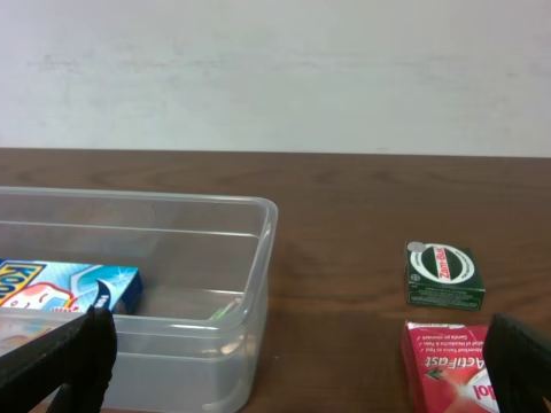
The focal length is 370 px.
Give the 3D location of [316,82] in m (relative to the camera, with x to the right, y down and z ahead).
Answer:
(0.061, -0.183, 0.544)

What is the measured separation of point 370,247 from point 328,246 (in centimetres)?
4.4

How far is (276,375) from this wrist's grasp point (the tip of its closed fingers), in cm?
19.7

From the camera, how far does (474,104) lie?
21.11 inches

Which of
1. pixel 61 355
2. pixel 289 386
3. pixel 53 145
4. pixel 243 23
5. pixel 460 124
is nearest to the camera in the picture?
pixel 61 355

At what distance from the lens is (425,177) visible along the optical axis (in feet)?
1.708

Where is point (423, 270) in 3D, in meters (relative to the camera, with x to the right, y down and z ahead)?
(0.129, 0.055, 0.316)

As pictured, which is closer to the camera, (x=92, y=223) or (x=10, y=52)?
(x=92, y=223)

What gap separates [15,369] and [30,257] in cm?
33.0

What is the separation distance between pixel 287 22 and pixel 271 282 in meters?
0.360

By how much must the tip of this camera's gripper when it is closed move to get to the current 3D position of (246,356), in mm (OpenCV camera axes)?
(-23, 53, 123)

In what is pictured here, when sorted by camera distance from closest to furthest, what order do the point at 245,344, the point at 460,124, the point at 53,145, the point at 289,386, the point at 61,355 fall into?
1. the point at 61,355
2. the point at 245,344
3. the point at 289,386
4. the point at 460,124
5. the point at 53,145

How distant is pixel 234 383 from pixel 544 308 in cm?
27.1

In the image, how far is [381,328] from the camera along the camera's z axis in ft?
0.985

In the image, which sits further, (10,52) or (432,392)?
(10,52)

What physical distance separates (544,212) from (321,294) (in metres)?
0.312

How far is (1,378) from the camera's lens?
64 millimetres

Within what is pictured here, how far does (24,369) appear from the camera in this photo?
6.8 cm

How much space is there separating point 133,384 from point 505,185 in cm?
50.1

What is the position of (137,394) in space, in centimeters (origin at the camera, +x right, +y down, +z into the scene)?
(-8.8, 12.0, 24.2)

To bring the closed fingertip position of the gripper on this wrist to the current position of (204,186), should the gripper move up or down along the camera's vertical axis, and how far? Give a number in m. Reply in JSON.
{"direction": "up", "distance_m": 0.062}

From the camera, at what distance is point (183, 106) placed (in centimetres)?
58.7

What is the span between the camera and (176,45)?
1.772 feet

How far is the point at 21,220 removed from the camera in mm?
328

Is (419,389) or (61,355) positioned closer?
(61,355)

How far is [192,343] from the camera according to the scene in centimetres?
20.4

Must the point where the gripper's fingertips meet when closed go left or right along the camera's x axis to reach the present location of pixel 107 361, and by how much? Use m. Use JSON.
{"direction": "left", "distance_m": 0.048}
